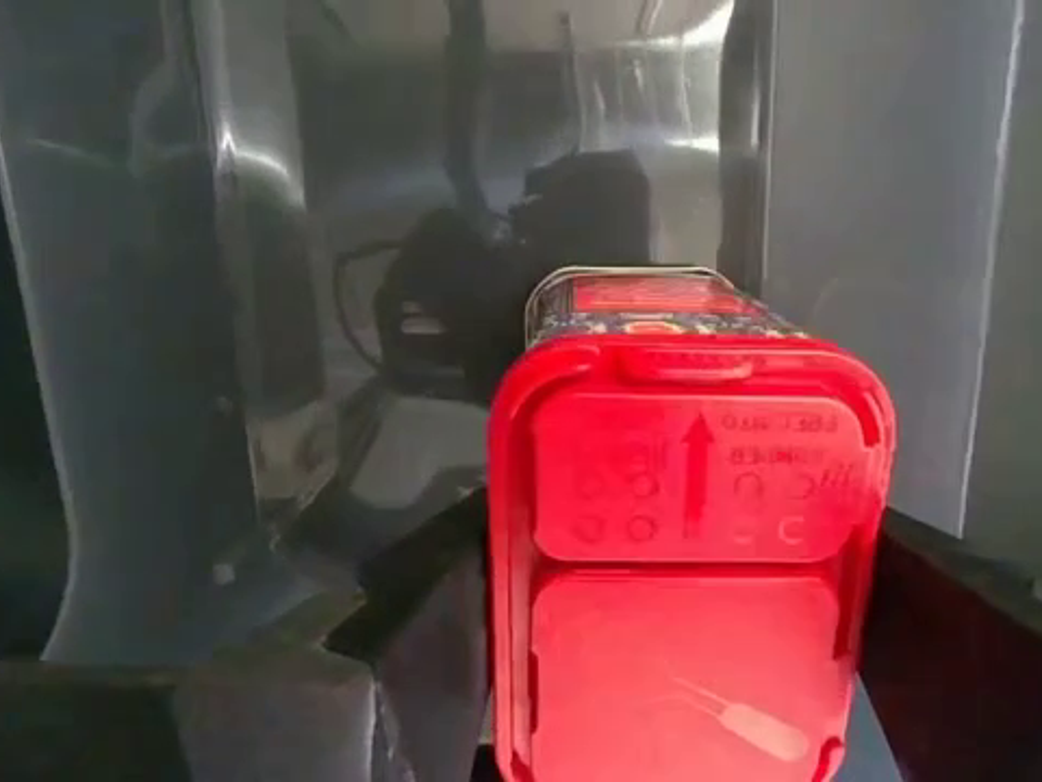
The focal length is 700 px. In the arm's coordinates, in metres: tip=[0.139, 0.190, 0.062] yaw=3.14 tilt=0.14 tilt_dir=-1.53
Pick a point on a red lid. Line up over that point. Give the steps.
Red lid: at (687, 570)
Going straight down, the gripper lands at: (669, 512)
Gap right in the picture ≈ 0.000 m
Gap up in the picture ≈ 0.003 m
Picture right, in the arm's axes = (cos(yaw), sin(yaw)) = (cos(3.14), sin(3.14)) = (-1.000, 0.002)
Picture up, in the arm's axes = (-sin(yaw), cos(yaw)) = (-0.002, -1.000)
Move = gap right × picture right + gap up × picture up = 0.000 × (-1.000, 0.002) + 0.003 × (-0.002, -1.000) = (0.000, -0.003) m
New position = tip + move = (0.139, 0.190) + (0.000, -0.003) = (0.139, 0.187) m
Distance to move = √(0.000² + (-0.003)²) = 0.003 m
Lined up before moving (within 0.02 m)? 0.003 < 0.02, so yes
